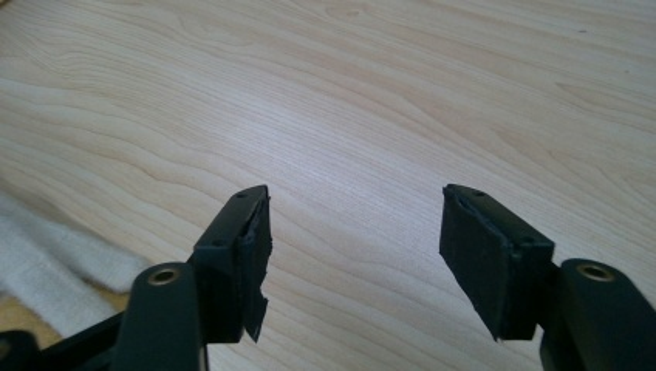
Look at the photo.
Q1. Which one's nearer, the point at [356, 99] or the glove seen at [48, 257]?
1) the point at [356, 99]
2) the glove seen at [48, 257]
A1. 2

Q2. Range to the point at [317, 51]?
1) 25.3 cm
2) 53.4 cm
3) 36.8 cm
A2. 1

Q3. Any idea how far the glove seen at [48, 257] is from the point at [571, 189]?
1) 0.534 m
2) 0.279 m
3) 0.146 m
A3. 2

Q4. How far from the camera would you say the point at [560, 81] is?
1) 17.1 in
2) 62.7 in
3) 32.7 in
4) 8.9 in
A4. 4

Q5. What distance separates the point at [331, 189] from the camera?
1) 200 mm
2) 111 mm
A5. 1

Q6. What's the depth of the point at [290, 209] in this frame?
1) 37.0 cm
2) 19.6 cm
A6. 2

